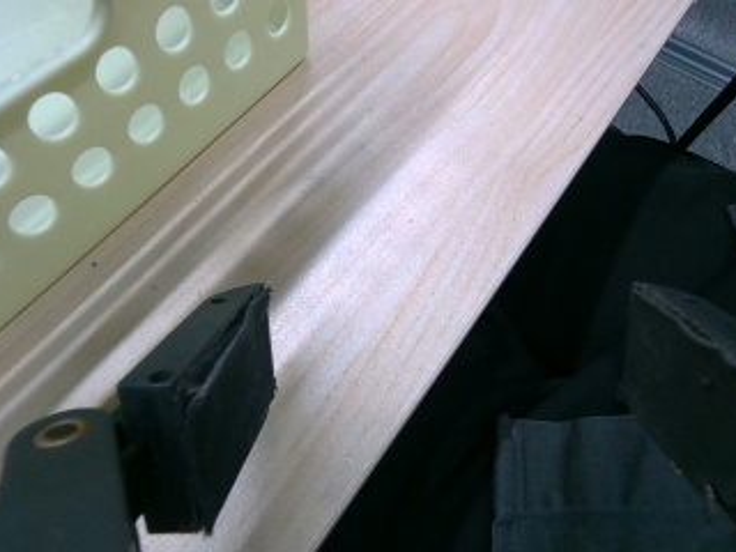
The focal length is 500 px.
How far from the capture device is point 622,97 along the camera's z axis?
5.95 inches

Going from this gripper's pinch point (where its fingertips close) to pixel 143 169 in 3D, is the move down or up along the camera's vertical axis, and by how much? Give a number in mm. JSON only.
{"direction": "up", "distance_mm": 32}

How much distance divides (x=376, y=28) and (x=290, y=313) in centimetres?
10.1

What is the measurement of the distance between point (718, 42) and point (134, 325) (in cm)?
141.7

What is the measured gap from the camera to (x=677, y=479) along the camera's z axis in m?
0.18

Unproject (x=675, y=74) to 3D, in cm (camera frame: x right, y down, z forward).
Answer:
(68.7, -45.1, 105.8)

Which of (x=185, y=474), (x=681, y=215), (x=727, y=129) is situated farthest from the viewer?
(x=727, y=129)

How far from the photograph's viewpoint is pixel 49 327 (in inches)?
4.60

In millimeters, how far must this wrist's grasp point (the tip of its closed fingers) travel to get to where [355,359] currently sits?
26

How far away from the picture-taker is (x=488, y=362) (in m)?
0.23

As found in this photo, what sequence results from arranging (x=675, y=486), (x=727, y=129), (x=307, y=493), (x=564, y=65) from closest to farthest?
(x=307, y=493), (x=564, y=65), (x=675, y=486), (x=727, y=129)

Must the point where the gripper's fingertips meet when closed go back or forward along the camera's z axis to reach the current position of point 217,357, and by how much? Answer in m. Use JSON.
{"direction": "back", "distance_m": 0.041}

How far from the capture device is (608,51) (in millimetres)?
160

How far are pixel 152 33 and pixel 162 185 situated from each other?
0.131 feet

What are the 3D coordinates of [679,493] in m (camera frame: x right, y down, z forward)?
(0.117, 0.082, 0.178)

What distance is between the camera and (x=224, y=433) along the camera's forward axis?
0.07 meters

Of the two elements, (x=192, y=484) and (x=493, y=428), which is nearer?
(x=192, y=484)

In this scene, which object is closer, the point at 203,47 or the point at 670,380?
the point at 670,380

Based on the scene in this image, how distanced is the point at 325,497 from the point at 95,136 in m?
0.09

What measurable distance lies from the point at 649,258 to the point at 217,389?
9.57 inches

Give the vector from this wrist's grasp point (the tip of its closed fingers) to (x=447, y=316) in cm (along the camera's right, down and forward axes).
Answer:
(0.0, 0.3, 0.8)

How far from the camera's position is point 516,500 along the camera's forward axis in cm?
19.3

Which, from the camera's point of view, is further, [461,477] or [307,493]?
[461,477]

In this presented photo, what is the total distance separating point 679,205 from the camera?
0.823ft

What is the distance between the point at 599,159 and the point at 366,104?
0.18 metres

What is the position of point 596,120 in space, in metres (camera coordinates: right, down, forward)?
(0.070, -0.048, 0.147)

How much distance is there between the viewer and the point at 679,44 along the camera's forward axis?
1088mm
